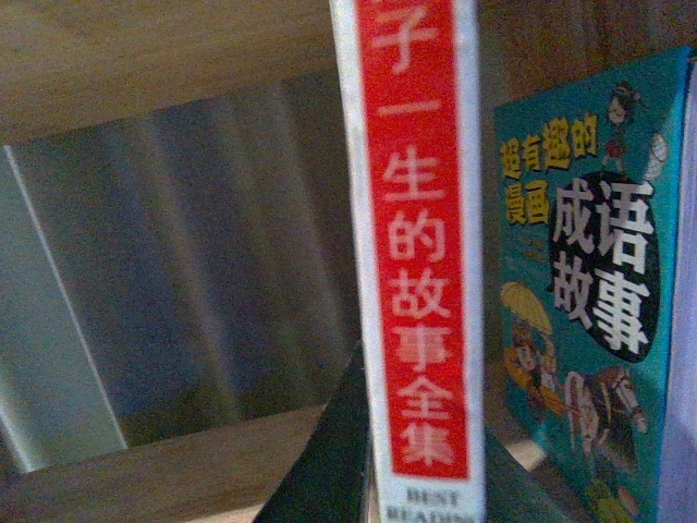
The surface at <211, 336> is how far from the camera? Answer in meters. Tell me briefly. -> The camera sees the surface at <211, 336> at a depth of 0.531 meters.
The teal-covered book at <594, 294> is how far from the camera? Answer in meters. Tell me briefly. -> The camera sees the teal-covered book at <594, 294> at a depth of 0.222 meters.
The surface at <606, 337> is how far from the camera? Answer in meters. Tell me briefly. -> The camera sees the surface at <606, 337> at a depth of 0.216 meters.
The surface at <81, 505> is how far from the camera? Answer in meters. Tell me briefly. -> The camera sees the surface at <81, 505> at a depth of 0.431 meters.
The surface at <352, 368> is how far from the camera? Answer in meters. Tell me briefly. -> The camera sees the surface at <352, 368> at a depth of 0.085 meters.
